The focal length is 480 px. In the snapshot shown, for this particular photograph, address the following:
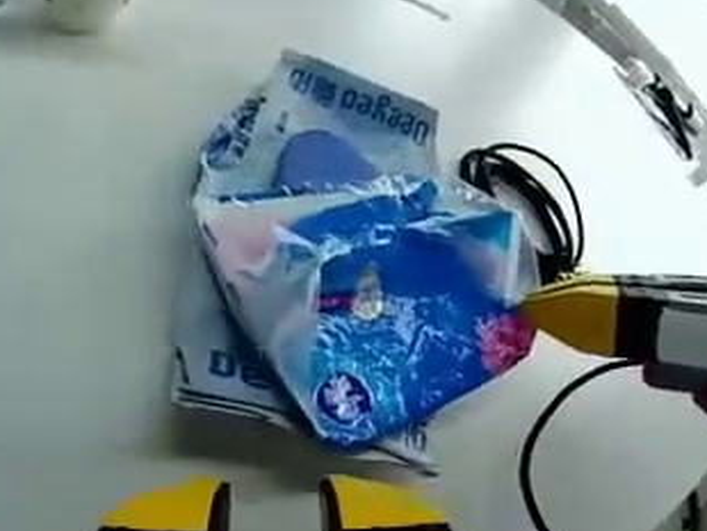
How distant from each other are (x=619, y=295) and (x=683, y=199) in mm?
859

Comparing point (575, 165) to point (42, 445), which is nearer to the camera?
point (42, 445)

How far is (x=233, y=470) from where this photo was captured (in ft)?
0.475

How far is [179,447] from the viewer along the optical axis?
5.48 inches

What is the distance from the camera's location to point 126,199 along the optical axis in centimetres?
17.5

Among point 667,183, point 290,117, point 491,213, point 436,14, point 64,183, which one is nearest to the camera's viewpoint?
point 64,183

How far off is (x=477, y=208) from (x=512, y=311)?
0.165ft

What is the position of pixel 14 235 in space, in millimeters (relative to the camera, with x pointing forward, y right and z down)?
(142, -121, -11)

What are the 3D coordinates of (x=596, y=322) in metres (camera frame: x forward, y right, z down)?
(0.177, 0.100, 0.022)

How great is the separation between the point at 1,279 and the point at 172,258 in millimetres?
66

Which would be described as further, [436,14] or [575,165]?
[436,14]

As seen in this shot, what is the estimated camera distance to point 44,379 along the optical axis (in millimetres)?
126

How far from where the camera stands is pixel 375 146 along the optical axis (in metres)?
0.264

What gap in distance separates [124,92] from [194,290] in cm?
11.6

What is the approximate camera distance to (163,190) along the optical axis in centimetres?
18.7

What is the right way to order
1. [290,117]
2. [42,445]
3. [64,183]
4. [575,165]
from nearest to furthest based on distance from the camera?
[42,445]
[64,183]
[290,117]
[575,165]

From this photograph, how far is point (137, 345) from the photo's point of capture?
149 millimetres

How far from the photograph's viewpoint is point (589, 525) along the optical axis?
21.7cm

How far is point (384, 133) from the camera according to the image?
270mm

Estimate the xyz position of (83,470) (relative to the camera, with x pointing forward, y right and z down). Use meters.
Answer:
(0.119, -0.079, 0.063)

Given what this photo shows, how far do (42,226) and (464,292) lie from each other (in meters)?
0.170

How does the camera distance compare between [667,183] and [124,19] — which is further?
[667,183]

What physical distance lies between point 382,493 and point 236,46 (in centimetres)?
26.3
